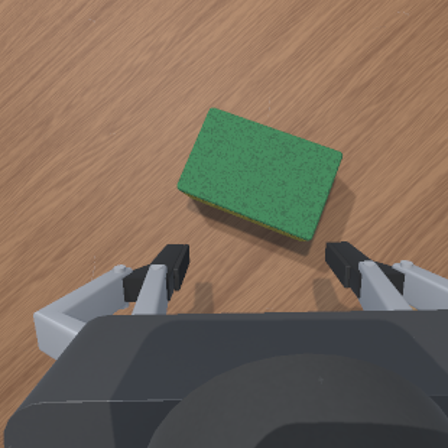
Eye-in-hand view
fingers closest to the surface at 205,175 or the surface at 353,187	the surface at 205,175
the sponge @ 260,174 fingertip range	6.9cm
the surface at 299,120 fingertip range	14.0cm
